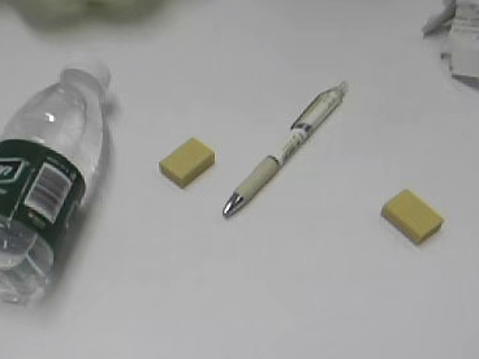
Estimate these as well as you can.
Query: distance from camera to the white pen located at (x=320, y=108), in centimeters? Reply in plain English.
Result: The white pen located at (x=320, y=108) lies at roughly 45.9cm from the camera.
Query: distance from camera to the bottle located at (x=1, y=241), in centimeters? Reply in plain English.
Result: The bottle located at (x=1, y=241) lies at roughly 34.7cm from the camera.
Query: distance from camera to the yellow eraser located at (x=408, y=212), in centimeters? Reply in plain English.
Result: The yellow eraser located at (x=408, y=212) lies at roughly 40.7cm from the camera.
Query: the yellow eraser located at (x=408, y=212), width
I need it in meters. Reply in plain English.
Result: Measured across, the yellow eraser located at (x=408, y=212) comes to 0.034m.
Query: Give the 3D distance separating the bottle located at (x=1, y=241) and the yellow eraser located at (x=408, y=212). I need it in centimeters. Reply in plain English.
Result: A straight line from the bottle located at (x=1, y=241) to the yellow eraser located at (x=408, y=212) would be 24.6cm long.
